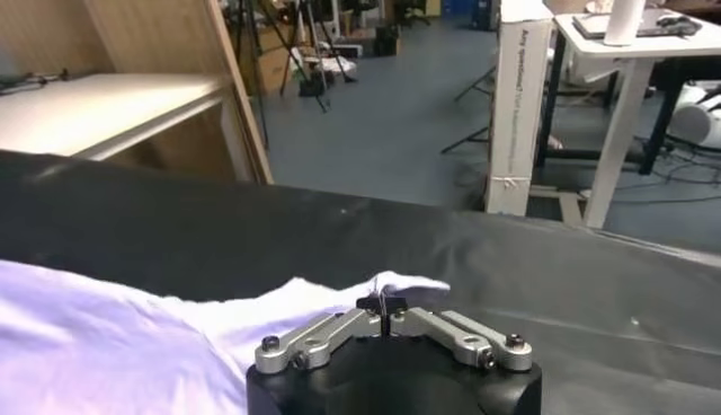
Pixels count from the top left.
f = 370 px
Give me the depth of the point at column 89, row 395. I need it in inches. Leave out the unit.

10.5

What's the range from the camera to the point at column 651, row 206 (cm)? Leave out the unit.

165.0

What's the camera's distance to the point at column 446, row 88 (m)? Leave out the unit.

3.345

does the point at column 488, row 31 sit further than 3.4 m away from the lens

Yep.

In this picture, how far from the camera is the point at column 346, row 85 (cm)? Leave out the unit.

378.9

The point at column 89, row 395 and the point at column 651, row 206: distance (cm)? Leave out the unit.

204.7

